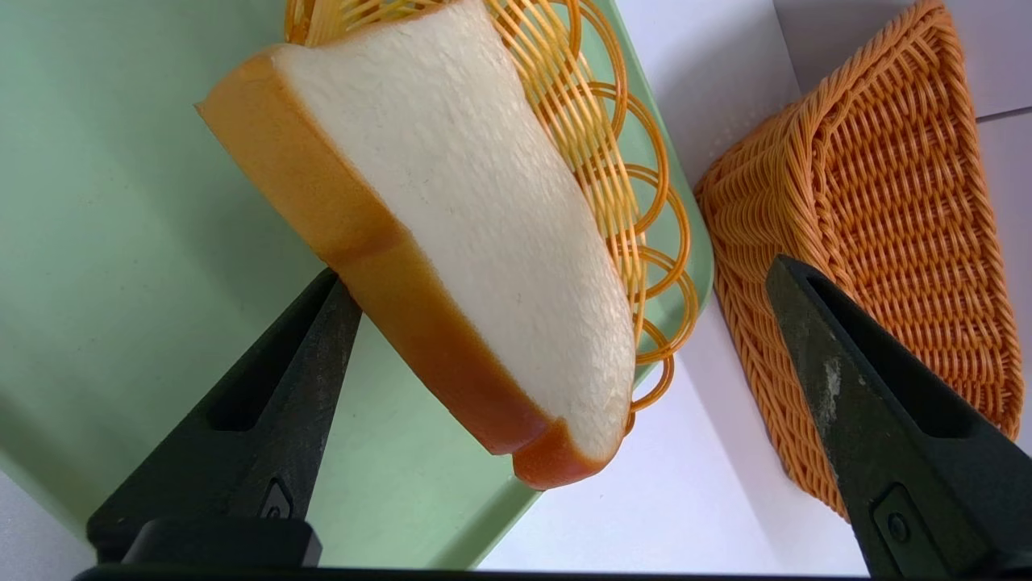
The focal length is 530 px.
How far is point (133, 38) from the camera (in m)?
0.148
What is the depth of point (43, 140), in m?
0.137
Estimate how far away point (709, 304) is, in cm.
30.1
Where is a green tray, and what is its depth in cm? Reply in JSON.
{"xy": [156, 263], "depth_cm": 15.1}
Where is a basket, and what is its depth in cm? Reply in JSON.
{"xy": [847, 190], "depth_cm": 34.9}
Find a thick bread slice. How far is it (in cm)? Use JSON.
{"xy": [377, 127], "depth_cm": 10.6}
